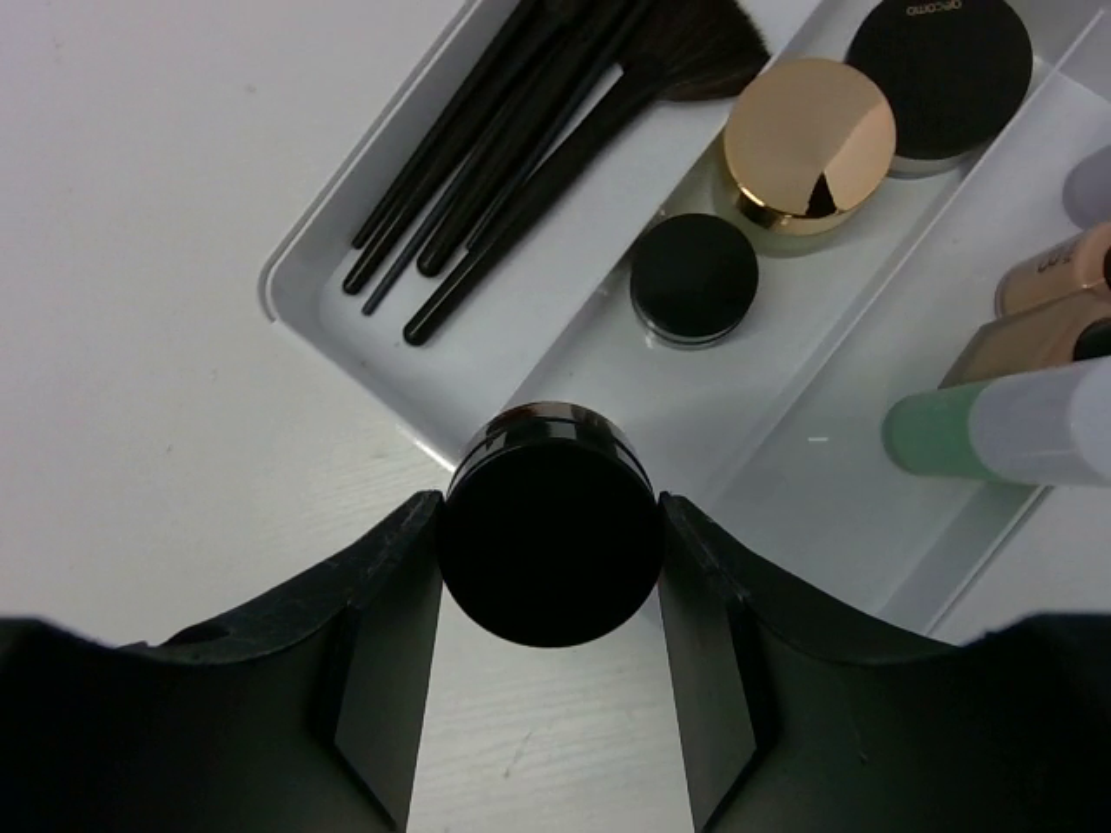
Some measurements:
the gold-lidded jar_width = 6 centimeters
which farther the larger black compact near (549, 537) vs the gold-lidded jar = the gold-lidded jar
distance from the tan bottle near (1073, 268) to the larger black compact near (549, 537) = 19 centimeters
